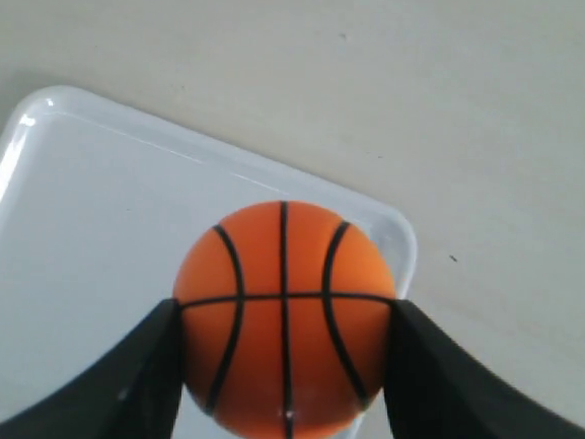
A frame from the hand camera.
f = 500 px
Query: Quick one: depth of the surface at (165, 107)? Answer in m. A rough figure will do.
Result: 0.31 metres
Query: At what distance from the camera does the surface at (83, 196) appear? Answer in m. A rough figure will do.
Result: 0.30 metres
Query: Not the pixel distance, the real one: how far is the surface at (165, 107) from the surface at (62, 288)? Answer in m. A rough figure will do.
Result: 0.13 metres
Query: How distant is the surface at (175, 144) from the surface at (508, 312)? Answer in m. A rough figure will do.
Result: 0.23 metres
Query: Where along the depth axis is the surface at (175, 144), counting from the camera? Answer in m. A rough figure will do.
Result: 0.31 metres
